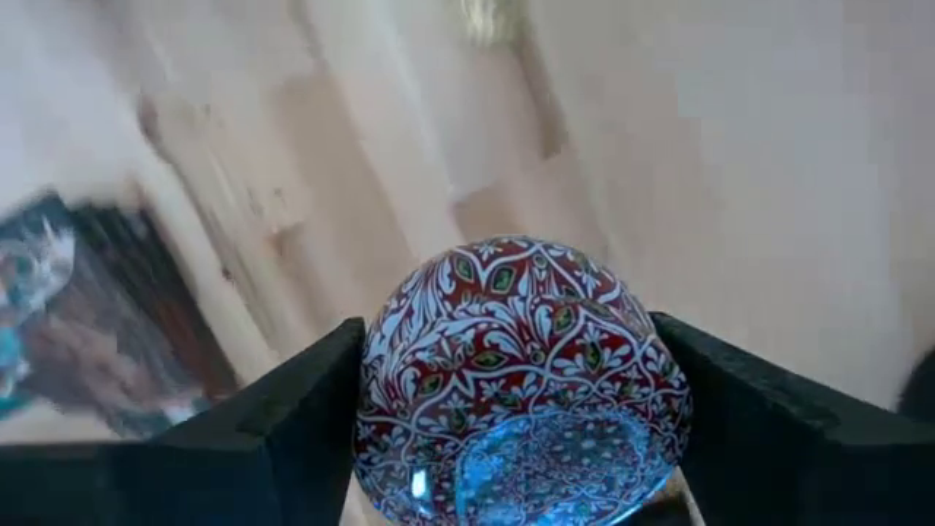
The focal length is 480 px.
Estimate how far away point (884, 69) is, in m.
0.264
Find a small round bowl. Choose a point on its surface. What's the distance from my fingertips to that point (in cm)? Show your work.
Where the fingertips would meet: at (514, 345), depth ≈ 10.9 cm
Small round bowl: at (523, 411), depth ≈ 7.4 cm
Forward = object depth - fingertip depth = 7.4 - 10.9 = -3.5 cm
Right of the fingertips ≈ -0.2 cm
Down from the fingertips ≈ 0.4 cm
Distance = √(forward² + right² + down²) = √((-3.5)² + (-0.2)² + 0.4²) = 3.5 cm
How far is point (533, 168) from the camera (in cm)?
29.3
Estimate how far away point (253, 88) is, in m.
0.294
